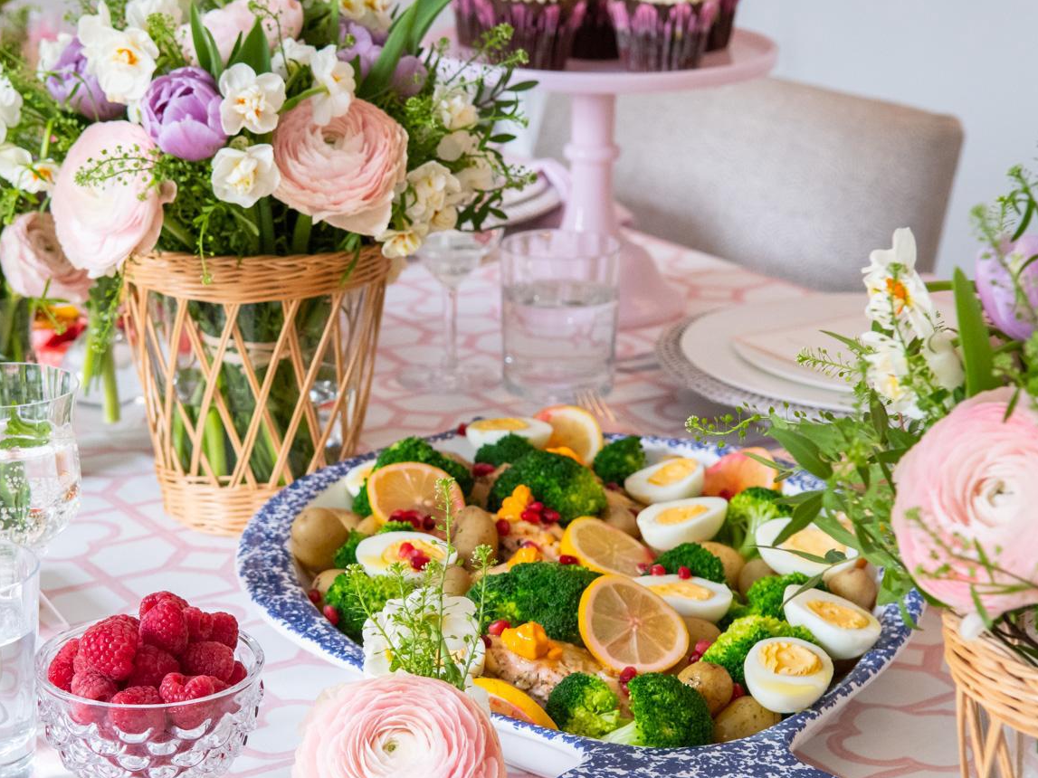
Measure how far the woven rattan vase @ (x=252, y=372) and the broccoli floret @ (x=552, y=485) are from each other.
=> 0.157 m
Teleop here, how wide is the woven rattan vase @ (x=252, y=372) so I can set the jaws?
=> 0.145 m
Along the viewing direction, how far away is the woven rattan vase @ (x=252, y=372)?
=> 1.130 m
